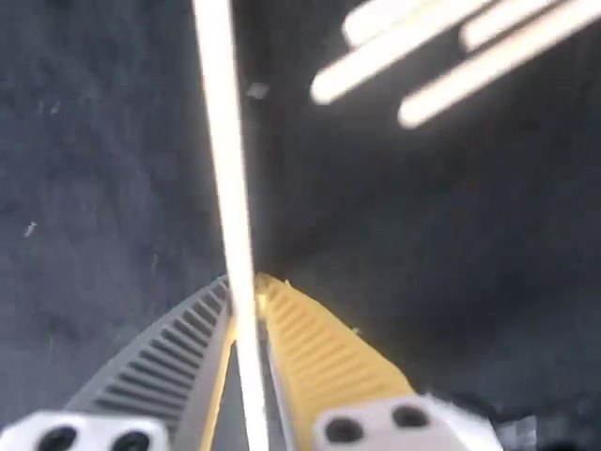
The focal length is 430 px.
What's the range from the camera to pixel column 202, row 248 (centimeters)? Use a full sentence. Looking through the camera, pixel column 202, row 248 is about 12.2 centimeters away.
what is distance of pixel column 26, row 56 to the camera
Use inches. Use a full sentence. In this image, the depth of pixel column 26, row 56 is roughly 3.5 inches.
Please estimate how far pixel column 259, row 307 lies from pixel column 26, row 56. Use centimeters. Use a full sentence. The direct distance between pixel column 259, row 307 and pixel column 26, row 56 works out to 8.1 centimeters.
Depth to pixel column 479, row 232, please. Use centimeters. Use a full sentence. In camera coordinates, pixel column 479, row 232 has a depth of 13.0 centimeters.
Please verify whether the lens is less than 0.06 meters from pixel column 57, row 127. No
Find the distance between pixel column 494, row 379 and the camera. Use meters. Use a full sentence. Pixel column 494, row 379 lies at roughly 0.175 meters from the camera.
